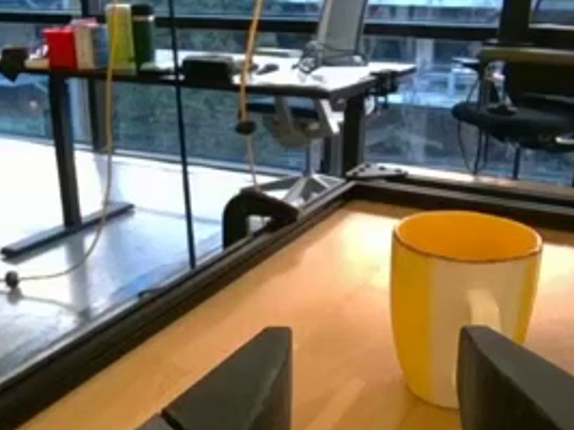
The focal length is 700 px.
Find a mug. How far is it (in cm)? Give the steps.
Location: (482, 295)
Edge pixels: (393, 306), (532, 313)
Apparent size = sqrt((532 - 393)**2 + (313 - 306)**2) = 139 px
Actual size ~ 7.9 cm
Distance from the camera = focal length * actual size / apparent size = 700 * 7.9 / 139 = 39.8 cm
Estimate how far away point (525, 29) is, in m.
1.20
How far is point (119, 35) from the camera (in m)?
2.35
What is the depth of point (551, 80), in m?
1.07
